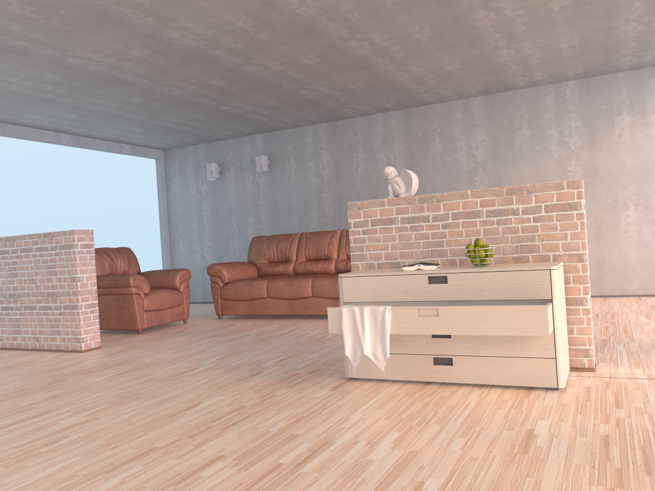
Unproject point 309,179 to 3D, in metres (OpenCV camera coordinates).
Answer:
(-0.25, -0.92, 7.96)

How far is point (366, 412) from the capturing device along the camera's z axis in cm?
263

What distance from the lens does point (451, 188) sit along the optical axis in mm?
7082

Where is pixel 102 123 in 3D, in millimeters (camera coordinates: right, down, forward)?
(-2785, -1513, 7007)

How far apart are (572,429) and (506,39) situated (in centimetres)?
375

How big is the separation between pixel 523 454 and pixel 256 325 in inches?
164

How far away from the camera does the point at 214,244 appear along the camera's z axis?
28.6 feet

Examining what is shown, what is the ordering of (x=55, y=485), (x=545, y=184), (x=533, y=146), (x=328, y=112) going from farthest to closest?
(x=328, y=112), (x=533, y=146), (x=545, y=184), (x=55, y=485)

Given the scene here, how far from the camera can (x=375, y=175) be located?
296 inches

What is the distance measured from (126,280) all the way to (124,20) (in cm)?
262

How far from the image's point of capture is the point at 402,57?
523cm

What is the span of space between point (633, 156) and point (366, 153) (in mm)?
3155

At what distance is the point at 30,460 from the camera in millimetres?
2275

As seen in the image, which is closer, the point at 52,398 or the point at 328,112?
the point at 52,398

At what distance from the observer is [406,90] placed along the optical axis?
640 cm

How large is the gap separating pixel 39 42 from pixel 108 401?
2.86 meters

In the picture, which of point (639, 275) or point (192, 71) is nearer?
point (192, 71)

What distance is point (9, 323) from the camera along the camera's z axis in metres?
5.27

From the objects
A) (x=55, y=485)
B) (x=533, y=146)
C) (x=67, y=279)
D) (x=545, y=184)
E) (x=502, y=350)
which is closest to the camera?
(x=55, y=485)

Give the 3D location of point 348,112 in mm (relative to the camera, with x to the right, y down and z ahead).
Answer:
(276, -1712, 7317)

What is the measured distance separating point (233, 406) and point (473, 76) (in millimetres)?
4551

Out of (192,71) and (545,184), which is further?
(192,71)

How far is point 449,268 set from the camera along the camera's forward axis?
10.2ft
